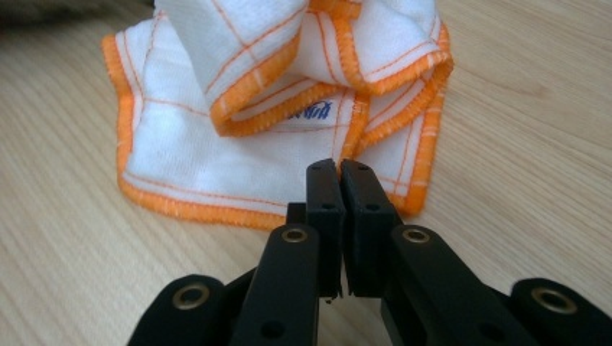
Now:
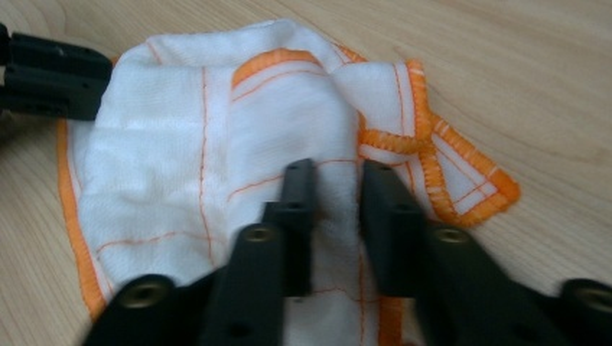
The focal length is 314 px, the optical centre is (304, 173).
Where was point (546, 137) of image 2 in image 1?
[500, 75]
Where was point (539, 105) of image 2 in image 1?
[496, 52]
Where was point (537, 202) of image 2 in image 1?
[491, 121]
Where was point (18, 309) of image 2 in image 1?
out of view
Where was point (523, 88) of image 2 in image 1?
[484, 38]
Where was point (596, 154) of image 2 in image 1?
[538, 90]
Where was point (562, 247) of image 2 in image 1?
[508, 154]
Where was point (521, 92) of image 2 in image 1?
[483, 41]
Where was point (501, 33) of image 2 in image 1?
out of view
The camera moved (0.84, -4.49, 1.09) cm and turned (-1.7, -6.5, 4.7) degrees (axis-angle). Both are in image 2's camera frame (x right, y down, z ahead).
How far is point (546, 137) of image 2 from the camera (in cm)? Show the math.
Same point in image 1: (500, 75)
Lens distortion: small
Without the rotation = (500, 75) rotated by (1.7, 6.5, -4.7) degrees = (546, 37)
Parallax in y = 37 - 137 = -100 px
Pixels from centre = 37 - 173 = -136 px
Depth = (focal length · move down - pixels from centre · move ahead) / parallax = (314 · (-4.49) - (-136) · 1.09) / (-100) = (-1409.86 - (-148.24)) / (-100) = -1261.62 / (-100) = 12.6 cm
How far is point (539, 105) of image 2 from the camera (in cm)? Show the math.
Same point in image 1: (496, 52)
Lens distortion: small
Without the rotation = (496, 52) rotated by (1.7, 6.5, -4.7) degrees = (539, 12)
Parallax in y = 12 - 105 = -93 px
Pixels from centre = 12 - 173 = -161 px
Depth = (focal length · move down - pixels from centre · move ahead) / parallax = (314 · (-4.49) - (-161) · 1.09) / (-93) = (-1409.86 - (-175.49)) / (-93) = -1234.37 / (-93) = 13.3 cm
